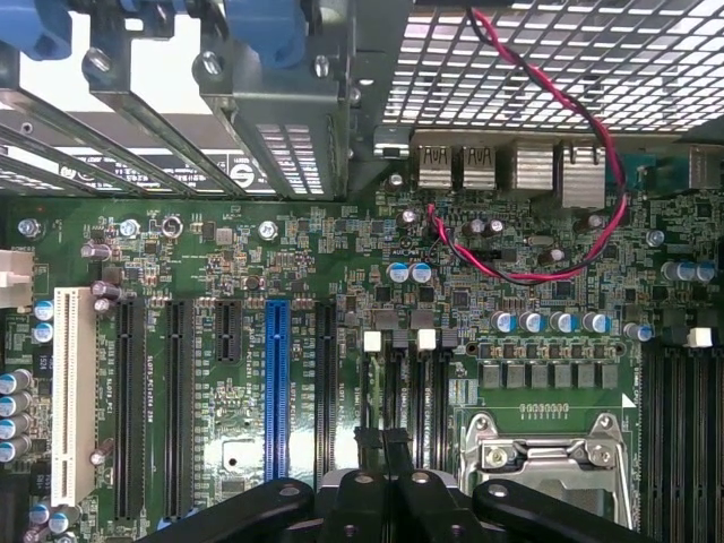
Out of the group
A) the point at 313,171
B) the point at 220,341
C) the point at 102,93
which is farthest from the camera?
the point at 220,341

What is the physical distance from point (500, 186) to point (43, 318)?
0.642 feet

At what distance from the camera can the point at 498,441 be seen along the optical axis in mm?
191

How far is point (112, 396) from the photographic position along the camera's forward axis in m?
0.19

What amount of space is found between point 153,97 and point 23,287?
0.460ft

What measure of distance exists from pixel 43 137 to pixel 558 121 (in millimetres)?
156

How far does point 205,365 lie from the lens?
191 mm

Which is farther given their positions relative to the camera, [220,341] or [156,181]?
[220,341]

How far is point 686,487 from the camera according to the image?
0.644 ft

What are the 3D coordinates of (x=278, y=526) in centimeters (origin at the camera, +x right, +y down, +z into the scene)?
(-1.7, 5.3, 9.3)

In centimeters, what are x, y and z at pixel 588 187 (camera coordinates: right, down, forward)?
(8.7, -3.4, 16.8)

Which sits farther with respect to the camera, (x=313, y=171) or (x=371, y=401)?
(x=371, y=401)

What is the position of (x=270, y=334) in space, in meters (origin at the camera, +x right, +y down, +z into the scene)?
(-0.037, 0.024, 0.184)

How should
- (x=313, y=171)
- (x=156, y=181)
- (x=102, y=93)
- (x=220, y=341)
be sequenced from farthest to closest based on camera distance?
(x=220, y=341) > (x=156, y=181) > (x=313, y=171) > (x=102, y=93)

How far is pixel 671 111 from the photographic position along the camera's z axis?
0.14m

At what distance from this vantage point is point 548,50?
10.4 centimetres

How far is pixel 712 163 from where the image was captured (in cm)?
17.6

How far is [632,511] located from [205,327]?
0.21 meters

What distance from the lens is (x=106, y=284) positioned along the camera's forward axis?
181mm

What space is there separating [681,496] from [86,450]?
257 millimetres

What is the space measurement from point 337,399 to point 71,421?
10.6cm

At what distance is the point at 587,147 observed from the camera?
168 mm

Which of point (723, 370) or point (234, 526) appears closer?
point (234, 526)
